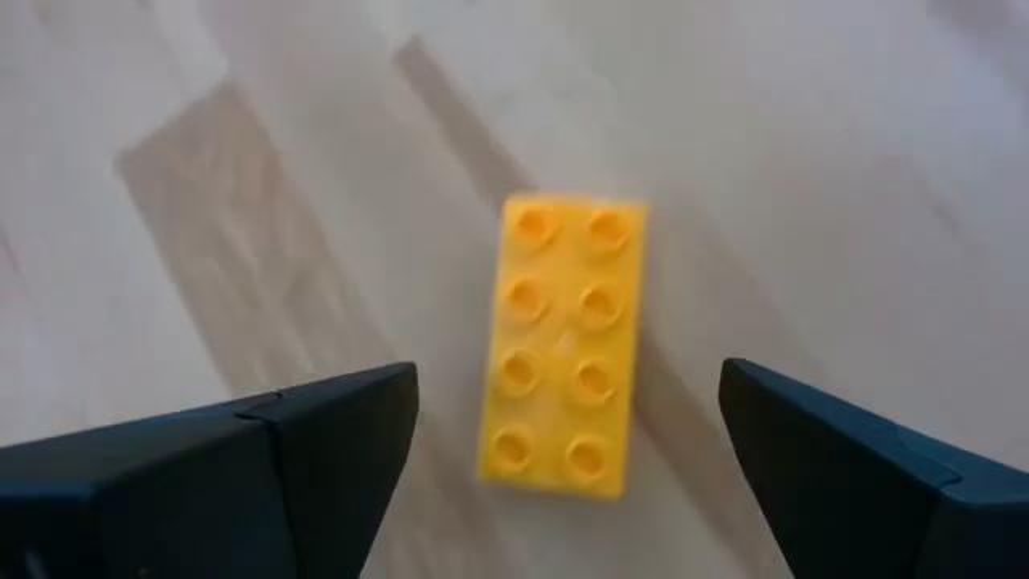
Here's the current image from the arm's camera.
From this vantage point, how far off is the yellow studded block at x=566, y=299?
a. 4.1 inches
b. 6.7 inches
a
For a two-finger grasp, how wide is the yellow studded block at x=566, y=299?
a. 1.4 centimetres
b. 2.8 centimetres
b
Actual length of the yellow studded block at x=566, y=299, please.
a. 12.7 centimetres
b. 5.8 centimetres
b
